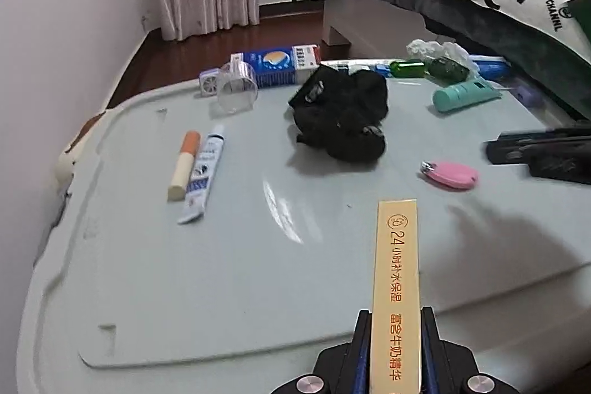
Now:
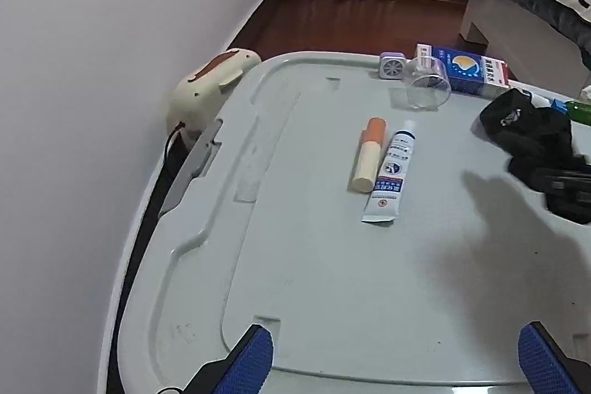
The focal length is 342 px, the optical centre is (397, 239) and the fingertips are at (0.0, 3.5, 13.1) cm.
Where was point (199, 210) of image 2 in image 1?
[57, 254]
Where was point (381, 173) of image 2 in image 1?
[192, 177]
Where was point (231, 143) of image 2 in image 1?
[79, 191]
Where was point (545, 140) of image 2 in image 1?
[358, 103]
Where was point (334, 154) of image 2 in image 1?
[155, 173]
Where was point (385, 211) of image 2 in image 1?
[193, 209]
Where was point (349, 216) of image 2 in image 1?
[167, 223]
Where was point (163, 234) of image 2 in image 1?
[36, 281]
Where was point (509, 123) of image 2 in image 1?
[315, 97]
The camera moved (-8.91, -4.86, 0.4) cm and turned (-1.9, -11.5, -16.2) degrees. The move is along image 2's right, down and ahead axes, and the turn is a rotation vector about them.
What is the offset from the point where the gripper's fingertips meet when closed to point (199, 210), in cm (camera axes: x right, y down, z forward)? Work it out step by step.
Same point in image 1: (57, 254)
Lens distortion: too large to triangulate
Depth: about 23.1 cm
Right of the camera: about -15.3 cm
Down from the camera: about -2.2 cm
From the fingertips = (right, down, depth) - fingertips = (-15.3, -2.2, 23.1) - (0.0, 3.5, 13.1) = (-15.3, -5.7, 10.0) cm
Between the fingers? no
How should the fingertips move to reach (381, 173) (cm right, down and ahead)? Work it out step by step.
Same point in image 1: (192, 177)
Lens distortion: too large to triangulate
Depth: about 28.0 cm
Right of the camera = (x - centre x) * depth / focal length = (381 - 397) * 28.0 / 342 = -1.3 cm
Down from the camera = (y - centre y) * depth / focal length = (173 - 239) * 28.0 / 342 = -5.4 cm
From the fingertips = (right, down, depth) - fingertips = (-1.3, -5.4, 28.0) - (0.0, 3.5, 13.1) = (-1.3, -8.9, 14.9) cm
Between the fingers? no
